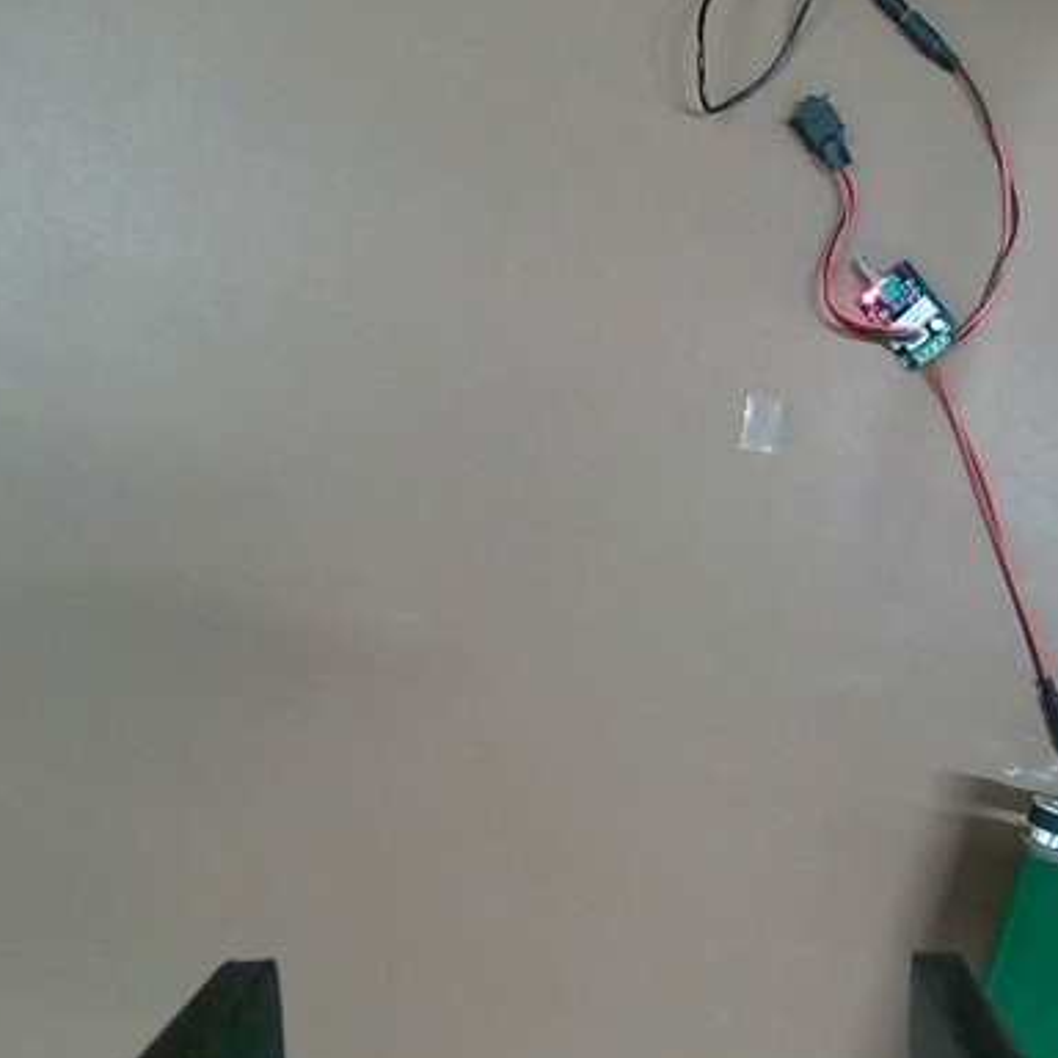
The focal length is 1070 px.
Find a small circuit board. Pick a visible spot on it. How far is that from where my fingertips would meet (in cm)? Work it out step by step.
Where the fingertips would meet: at (603, 980), depth: about 16.4 cm
Small circuit board: at (896, 301), depth: about 56.8 cm
Forward = object depth - fingertip depth = 56.8 - 16.4 = 40.4 cm
Right of the fingertips: about 13.1 cm
Down from the fingertips: about -20.9 cm
Total distance = sqrt(forward^2 + right^2 + down^2) = sqrt(40.4^2 + 13.1^2 + (-20.9)^2) = 47.3 cm
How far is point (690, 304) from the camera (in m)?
0.57
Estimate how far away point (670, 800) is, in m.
0.60
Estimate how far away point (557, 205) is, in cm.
55.7
